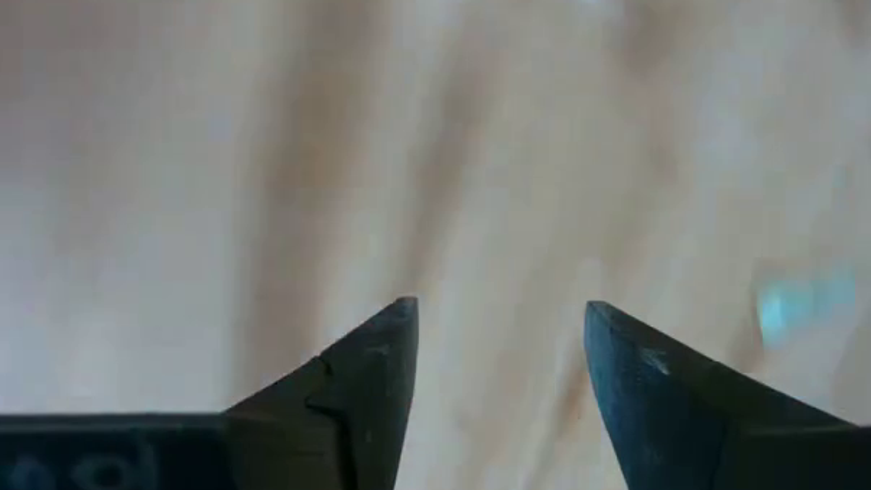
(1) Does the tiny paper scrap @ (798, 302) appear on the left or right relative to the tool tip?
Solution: right
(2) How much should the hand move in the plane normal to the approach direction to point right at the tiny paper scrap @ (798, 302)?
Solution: right 0.185m; down 0.070m
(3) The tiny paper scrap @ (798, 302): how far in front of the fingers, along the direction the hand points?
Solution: 0.149m
